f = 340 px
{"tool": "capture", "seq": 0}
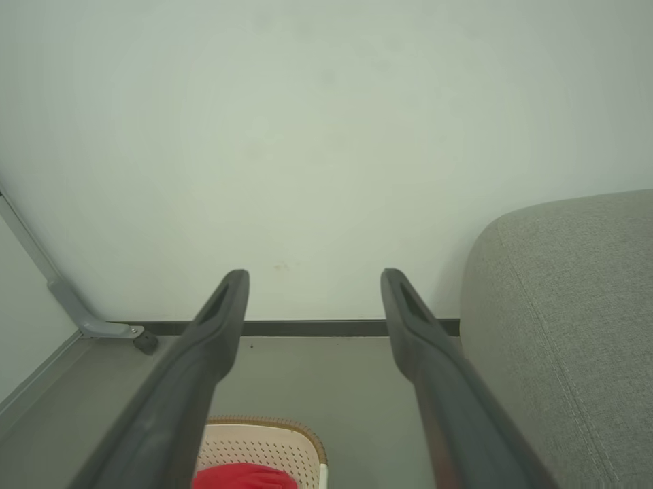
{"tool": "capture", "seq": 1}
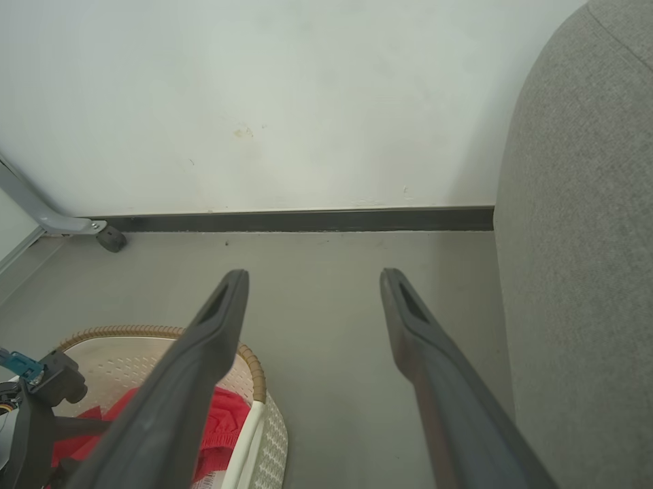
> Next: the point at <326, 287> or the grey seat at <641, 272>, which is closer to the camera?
the grey seat at <641, 272>
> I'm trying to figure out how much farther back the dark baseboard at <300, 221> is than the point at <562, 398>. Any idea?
18.5 in
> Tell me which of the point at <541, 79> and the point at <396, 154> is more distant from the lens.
the point at <396, 154>
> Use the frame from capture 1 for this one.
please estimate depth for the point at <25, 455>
9.0 in
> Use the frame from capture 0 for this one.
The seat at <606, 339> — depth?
10.0 in
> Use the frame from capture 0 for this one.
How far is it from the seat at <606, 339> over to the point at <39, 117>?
37.2 in
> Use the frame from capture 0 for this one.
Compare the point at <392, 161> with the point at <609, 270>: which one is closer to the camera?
the point at <609, 270>
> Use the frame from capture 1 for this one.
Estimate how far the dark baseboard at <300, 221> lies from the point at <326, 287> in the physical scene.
6.0 in
